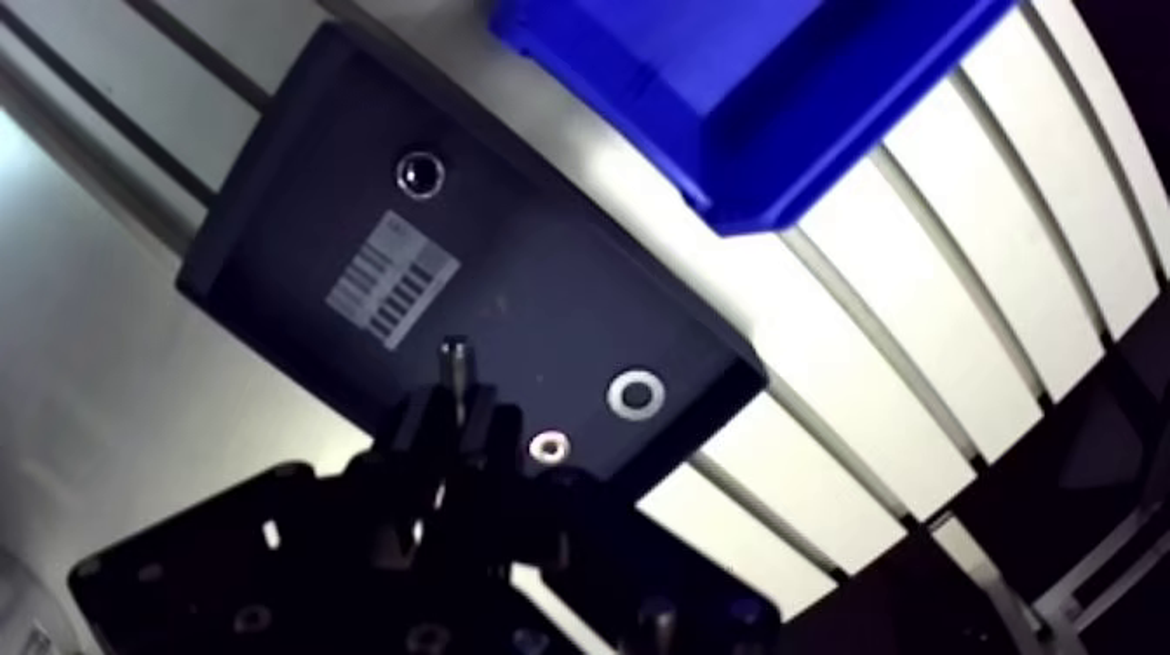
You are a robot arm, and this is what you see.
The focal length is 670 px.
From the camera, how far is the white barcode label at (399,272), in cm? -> 25.7 centimeters
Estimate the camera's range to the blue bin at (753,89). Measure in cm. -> 22.8 centimeters
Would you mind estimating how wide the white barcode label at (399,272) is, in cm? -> 3.5 centimeters
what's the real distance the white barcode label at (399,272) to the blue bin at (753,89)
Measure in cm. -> 15.3 centimeters
